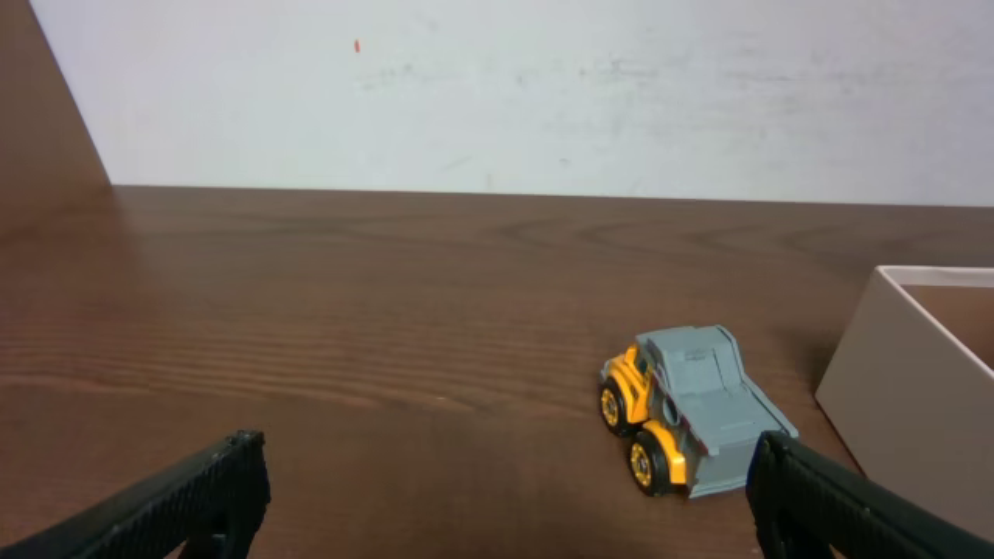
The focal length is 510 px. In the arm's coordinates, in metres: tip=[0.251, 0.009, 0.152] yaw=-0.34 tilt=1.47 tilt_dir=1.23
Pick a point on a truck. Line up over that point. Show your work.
Truck: pixel (685, 402)
Spot straight below the gripper: below the image
Offset right in the image ≈ 0.092 m
Offset up in the image ≈ 0.115 m
Image right, in the arm's axes = (cos(yaw), sin(yaw)) = (cos(-0.34), sin(-0.34)) = (0.943, -0.333)
Image up, in the arm's axes = (-sin(yaw), cos(yaw)) = (0.333, 0.943)
Move = offset right × image right + offset up × image up = 0.092 × (0.943, -0.333) + 0.115 × (0.333, 0.943) = (0.125, 0.078) m
New position = tip + move = (0.251, 0.009) + (0.125, 0.078) = (0.376, 0.087) m
Distance to move = √(0.125² + 0.078²) = 0.147 m
Lined up before moving (within 0.02 m)? 0.147 ≥ 0.02, so no
